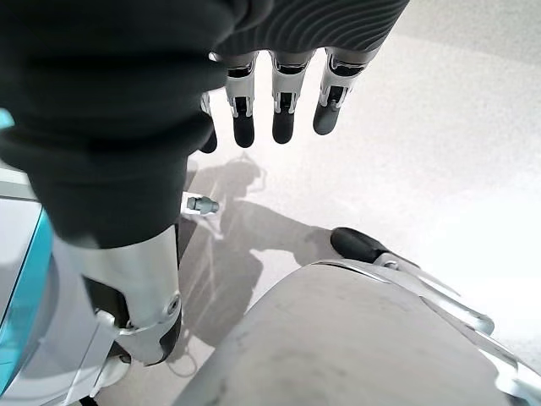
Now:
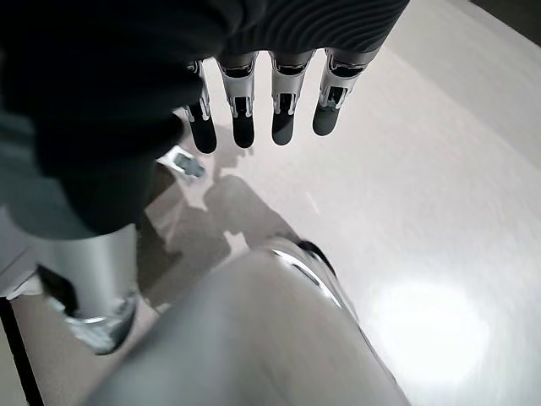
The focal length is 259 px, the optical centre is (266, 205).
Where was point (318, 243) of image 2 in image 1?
[350, 229]
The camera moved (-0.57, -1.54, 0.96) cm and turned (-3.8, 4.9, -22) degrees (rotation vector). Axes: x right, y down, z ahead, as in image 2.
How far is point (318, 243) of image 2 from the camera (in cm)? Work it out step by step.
In image 1: (350, 229)
Lens distortion: small
Corrected for the turn = (350, 229) rotated by (3.8, -4.9, 22) degrees = (315, 237)
Disparity in y = 237 - 243 = -6 px, too small to triangulate
Depth by eye ≈ 66.0 cm
